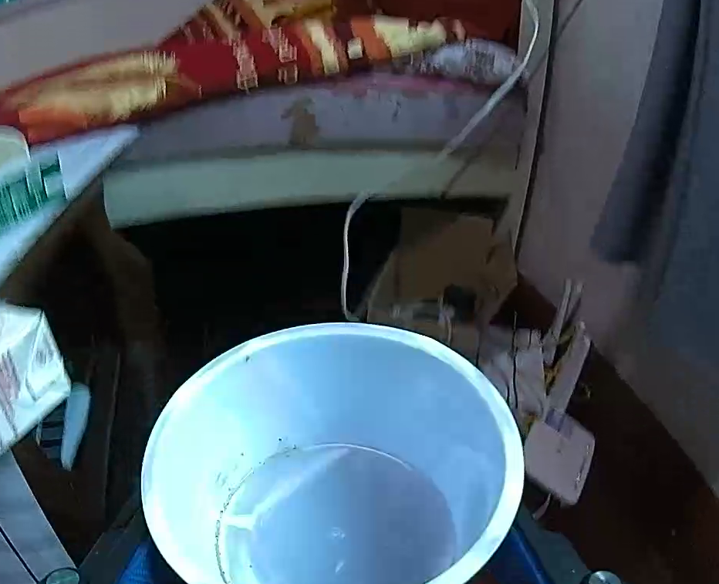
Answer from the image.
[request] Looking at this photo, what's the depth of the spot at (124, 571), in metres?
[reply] 0.069
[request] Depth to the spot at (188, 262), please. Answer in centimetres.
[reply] 102.9
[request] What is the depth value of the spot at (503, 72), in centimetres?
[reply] 76.6
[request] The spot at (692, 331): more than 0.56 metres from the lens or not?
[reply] no
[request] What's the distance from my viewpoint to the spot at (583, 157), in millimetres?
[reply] 773
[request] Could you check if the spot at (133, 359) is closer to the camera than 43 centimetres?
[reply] no
